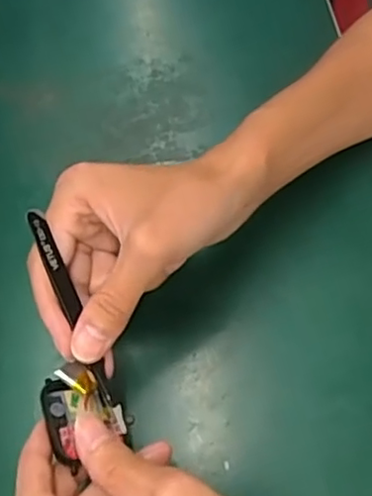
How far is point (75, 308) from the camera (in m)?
0.312
